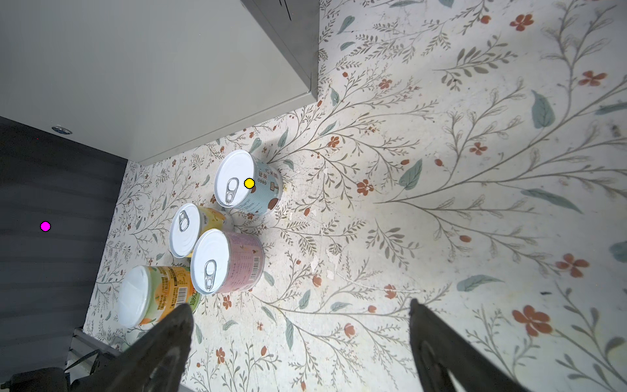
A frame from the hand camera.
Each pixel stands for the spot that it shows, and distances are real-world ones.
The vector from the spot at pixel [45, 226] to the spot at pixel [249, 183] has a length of 666 mm.
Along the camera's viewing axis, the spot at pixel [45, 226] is 562 mm out.
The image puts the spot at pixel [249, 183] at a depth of 273 mm.
